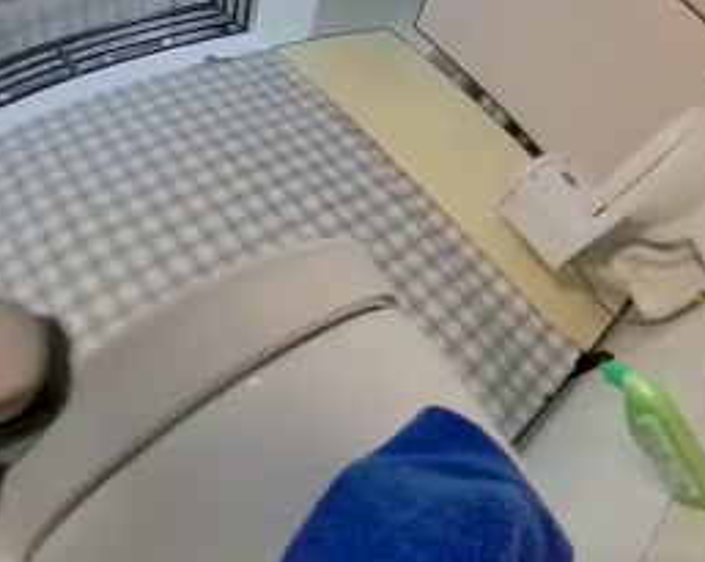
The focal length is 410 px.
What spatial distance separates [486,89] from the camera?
160.6cm

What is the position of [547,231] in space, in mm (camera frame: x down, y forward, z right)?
(-164, 1205, 581)

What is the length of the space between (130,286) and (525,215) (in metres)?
1.116

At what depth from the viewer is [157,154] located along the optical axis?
112.5cm

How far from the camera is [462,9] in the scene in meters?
1.579

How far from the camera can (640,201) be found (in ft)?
3.275

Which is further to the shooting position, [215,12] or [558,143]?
[215,12]

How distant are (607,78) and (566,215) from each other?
0.587m

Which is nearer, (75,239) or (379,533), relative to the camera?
(379,533)

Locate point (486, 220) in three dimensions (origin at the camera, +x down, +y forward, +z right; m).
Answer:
(-0.196, 1.280, 0.414)

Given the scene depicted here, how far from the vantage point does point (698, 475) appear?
36.9 centimetres

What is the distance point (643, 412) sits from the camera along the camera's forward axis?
0.398m

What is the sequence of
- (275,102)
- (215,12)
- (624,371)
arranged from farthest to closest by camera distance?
1. (215,12)
2. (275,102)
3. (624,371)

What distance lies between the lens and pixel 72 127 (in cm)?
112.2

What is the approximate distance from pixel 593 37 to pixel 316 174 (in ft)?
3.503

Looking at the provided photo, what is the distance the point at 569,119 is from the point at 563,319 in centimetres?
76.4

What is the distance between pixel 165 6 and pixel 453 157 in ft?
6.528

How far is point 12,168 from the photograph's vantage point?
1.012 m

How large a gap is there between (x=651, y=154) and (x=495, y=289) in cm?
55.1

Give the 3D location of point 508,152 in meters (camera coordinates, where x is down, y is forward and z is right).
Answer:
(-0.486, 1.489, 0.564)

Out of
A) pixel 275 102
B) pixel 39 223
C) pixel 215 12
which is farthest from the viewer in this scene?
pixel 215 12

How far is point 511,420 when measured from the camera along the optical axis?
3.185 feet

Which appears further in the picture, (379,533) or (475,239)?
(475,239)
